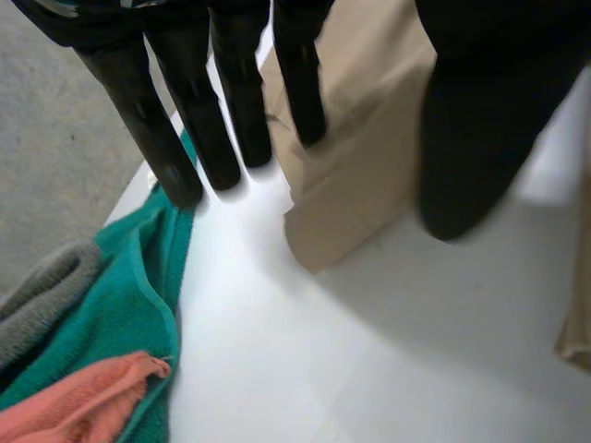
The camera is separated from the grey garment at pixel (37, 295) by 28.4 cm.
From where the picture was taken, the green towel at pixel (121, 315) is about 24.4 cm away.
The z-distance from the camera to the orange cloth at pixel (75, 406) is 19.4 cm.
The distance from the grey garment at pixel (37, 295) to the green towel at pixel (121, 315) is 9.5 cm.
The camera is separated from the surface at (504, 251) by 13.2 cm.
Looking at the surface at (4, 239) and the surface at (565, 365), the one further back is the surface at (4, 239).
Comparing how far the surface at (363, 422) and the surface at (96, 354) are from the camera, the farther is the surface at (96, 354).
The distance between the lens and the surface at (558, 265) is 12.0 cm.
